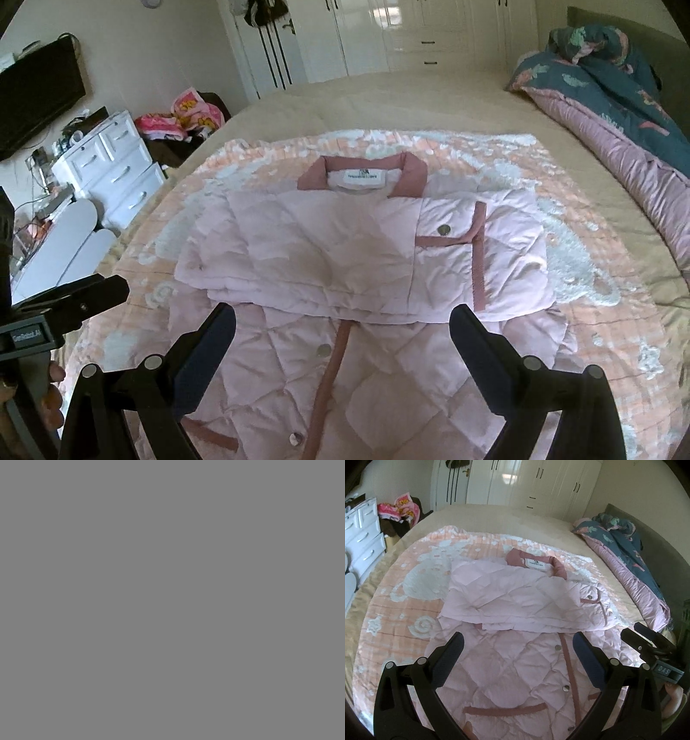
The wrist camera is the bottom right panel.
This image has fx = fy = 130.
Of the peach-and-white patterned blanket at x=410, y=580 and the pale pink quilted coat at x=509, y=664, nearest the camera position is the pale pink quilted coat.
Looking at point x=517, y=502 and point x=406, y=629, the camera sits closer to point x=406, y=629.
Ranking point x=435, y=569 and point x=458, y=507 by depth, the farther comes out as point x=458, y=507.
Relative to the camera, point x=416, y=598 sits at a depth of 0.29 metres.
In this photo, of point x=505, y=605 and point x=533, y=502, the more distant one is point x=533, y=502.
